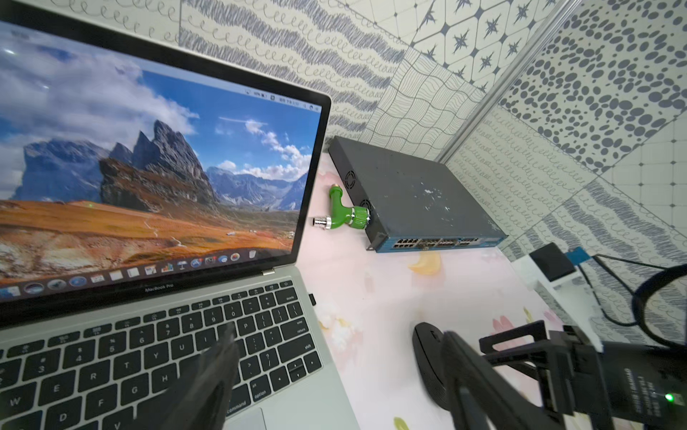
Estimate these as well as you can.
Q1. If they were matching objects, which would take up more pixels in this wrist-camera shot, the black mouse or the silver laptop?
(1) the black mouse
(2) the silver laptop
A1. (2) the silver laptop

Q2. If the arm must stay on the far side of the silver laptop from the black mouse, which side of the silver laptop should it be on, right or left?
(1) right
(2) left
A2. (2) left

Q3. If I exchange the positions of the silver laptop and the black mouse, which way does the silver laptop travel in this photo, right or left?
(1) left
(2) right
A3. (2) right

Q4. Which of the silver laptop or the black mouse leaves more empty space between itself and the bottom of the image?
(1) the black mouse
(2) the silver laptop
A4. (2) the silver laptop

